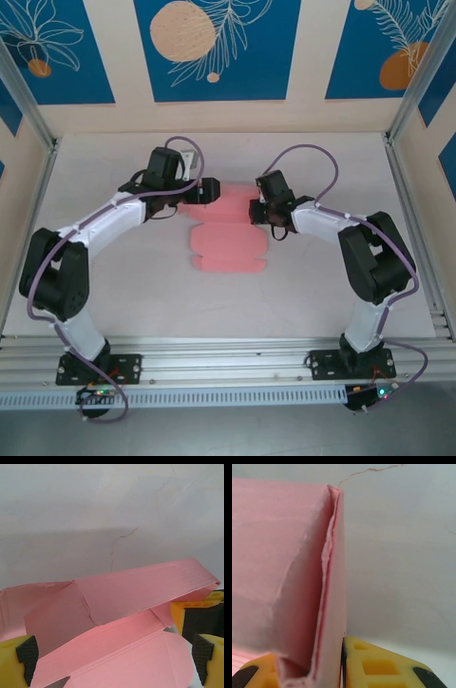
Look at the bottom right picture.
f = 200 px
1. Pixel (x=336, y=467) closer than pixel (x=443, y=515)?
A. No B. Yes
A
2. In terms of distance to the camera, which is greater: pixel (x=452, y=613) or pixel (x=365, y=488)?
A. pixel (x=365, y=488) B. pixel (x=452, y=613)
A
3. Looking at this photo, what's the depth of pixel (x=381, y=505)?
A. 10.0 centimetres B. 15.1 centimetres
B
